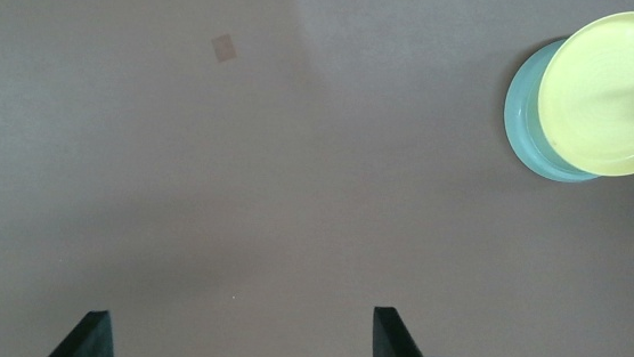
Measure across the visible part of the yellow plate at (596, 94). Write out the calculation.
Actual span ≈ 15.4 cm
Edge pixels: (586, 26), (586, 170)
Span in the image = 170 - 26 = 144 px
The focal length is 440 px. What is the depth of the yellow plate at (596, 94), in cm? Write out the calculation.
Depth = focal length · actual span / span in the image = 440 · 15.4 / 144 = 47.1 cm
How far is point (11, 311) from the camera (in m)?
0.57
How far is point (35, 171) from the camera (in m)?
0.56
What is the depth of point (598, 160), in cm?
47.8
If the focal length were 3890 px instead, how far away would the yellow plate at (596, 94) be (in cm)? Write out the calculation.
Depth = focal length · actual span / span in the image = 3890 · 15.4 / 144 = 416.0 cm
